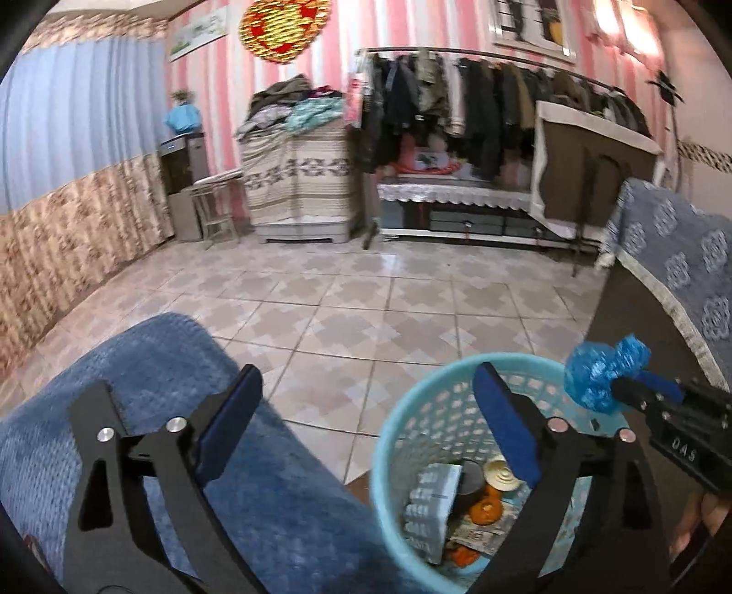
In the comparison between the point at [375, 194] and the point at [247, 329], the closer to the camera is the point at [247, 329].
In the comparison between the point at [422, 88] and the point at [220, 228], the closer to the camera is the point at [422, 88].
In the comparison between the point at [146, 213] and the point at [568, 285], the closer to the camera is the point at [568, 285].
